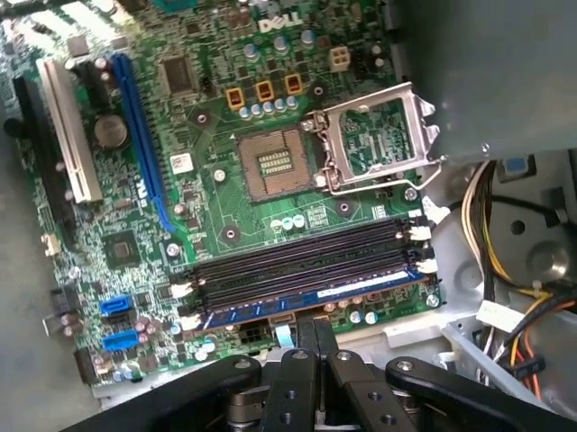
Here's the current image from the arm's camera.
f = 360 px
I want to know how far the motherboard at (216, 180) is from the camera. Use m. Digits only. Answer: 0.226
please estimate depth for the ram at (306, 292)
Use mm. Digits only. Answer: 222
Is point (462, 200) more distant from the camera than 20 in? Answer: No.
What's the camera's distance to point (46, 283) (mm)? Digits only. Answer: 226
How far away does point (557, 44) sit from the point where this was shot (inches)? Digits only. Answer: 4.3
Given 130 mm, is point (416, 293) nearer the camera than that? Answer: No.
